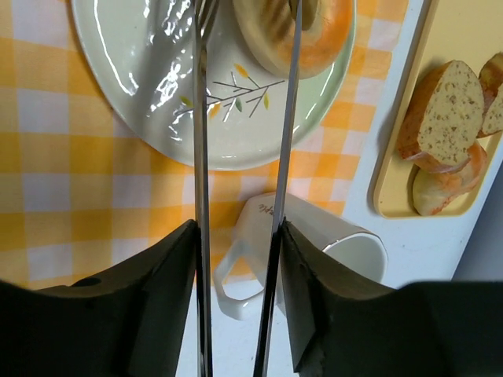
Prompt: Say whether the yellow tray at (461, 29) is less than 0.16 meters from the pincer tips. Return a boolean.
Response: False

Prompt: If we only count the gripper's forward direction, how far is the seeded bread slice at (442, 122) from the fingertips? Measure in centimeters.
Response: 17.5 centimeters ahead.

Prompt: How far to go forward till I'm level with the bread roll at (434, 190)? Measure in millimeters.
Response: Estimated 152 millimeters.

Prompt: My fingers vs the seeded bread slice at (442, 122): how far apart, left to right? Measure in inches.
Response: Roughly 8.0 inches right for the seeded bread slice at (442, 122).

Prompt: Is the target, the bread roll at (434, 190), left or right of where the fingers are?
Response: The bread roll at (434, 190)? right.

